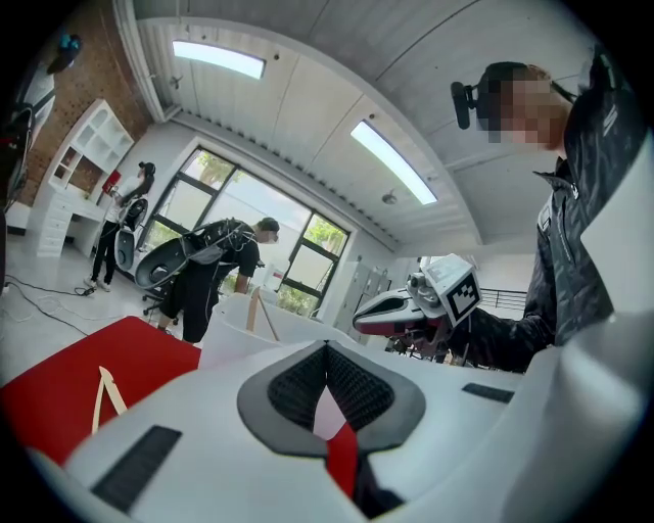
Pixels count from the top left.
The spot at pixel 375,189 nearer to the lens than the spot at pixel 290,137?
nope
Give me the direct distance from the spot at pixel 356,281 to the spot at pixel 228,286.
~2.31 m
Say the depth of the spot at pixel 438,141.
~1.19 m
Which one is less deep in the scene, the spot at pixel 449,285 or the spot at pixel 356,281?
the spot at pixel 449,285
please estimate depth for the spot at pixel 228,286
~2.51 m
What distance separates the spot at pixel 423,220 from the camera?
~2.53 m
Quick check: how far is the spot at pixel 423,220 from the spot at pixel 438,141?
~1.54 m
